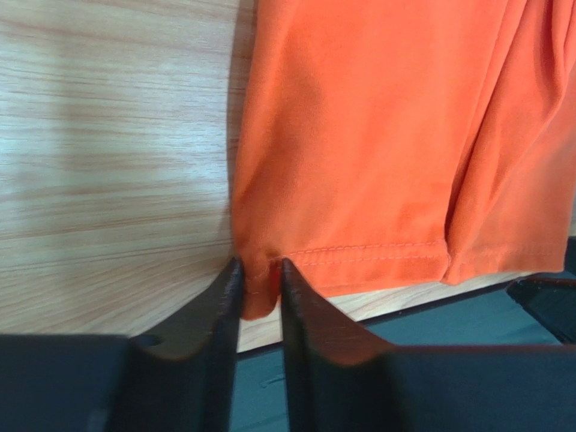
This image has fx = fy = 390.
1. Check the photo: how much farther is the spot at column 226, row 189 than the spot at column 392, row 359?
0.107 m
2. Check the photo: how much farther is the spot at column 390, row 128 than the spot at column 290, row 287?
0.047 m
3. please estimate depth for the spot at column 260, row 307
0.152 m
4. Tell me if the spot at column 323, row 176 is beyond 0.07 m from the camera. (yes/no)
yes
